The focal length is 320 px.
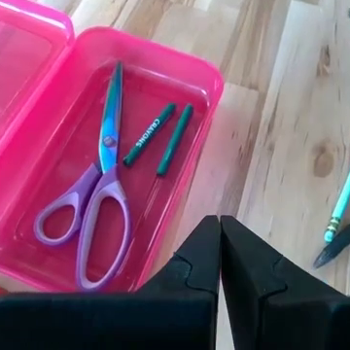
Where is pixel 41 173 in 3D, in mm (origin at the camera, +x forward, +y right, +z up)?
(281, -116, 1)

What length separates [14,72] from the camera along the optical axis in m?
0.32

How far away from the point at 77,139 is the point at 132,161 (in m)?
0.06

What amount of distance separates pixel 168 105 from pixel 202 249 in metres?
0.24

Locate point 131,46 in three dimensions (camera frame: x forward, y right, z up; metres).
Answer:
(0.301, -0.040, 0.122)

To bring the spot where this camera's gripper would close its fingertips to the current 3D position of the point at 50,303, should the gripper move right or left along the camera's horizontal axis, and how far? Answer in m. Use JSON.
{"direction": "left", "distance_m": 0.030}

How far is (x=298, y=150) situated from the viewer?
0.969ft

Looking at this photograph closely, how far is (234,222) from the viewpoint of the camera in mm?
100

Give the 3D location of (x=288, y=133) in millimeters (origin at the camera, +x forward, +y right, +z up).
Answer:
(302, 111, 40)

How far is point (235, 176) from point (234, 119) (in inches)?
2.35

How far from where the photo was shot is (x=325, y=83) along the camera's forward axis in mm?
326

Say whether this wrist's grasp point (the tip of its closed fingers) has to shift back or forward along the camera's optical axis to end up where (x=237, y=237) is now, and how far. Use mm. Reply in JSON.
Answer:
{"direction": "back", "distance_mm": 23}

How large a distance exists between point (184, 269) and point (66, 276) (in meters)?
0.21

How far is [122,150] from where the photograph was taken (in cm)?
29.0

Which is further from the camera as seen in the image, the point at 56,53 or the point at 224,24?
the point at 224,24

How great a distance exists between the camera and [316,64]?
335 mm

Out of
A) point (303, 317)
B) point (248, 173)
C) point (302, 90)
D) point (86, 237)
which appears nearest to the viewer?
point (303, 317)

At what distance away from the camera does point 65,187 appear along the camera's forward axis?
276 millimetres

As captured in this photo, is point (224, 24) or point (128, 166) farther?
point (224, 24)

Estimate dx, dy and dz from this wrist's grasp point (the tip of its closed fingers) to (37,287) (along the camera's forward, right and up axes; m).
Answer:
(0.116, -0.113, -0.059)

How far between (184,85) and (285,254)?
18.4 cm

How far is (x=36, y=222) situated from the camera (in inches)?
10.19

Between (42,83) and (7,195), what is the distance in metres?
0.11

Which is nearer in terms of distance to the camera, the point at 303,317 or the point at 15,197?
the point at 303,317

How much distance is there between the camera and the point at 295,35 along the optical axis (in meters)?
0.35

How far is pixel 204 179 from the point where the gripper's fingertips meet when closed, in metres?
0.17

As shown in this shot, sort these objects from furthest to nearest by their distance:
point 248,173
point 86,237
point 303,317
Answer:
point 248,173
point 86,237
point 303,317
